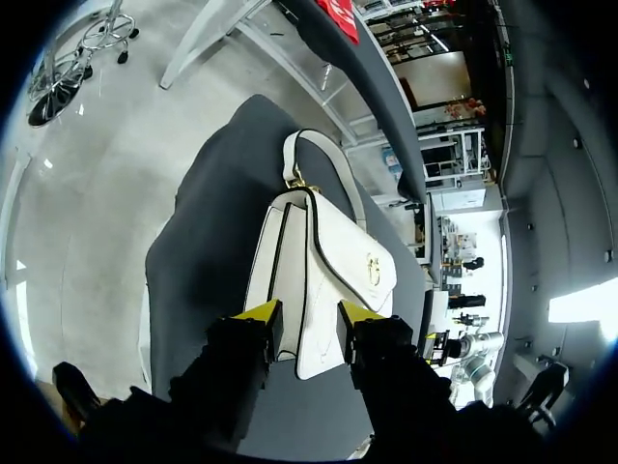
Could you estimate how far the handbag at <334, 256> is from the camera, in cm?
14 centimetres
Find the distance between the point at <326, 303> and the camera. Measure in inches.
5 inches
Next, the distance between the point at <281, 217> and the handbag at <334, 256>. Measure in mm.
49 millimetres
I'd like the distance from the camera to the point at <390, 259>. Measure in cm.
25 centimetres
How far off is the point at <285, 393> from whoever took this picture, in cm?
17 centimetres
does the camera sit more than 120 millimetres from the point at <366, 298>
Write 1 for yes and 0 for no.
1
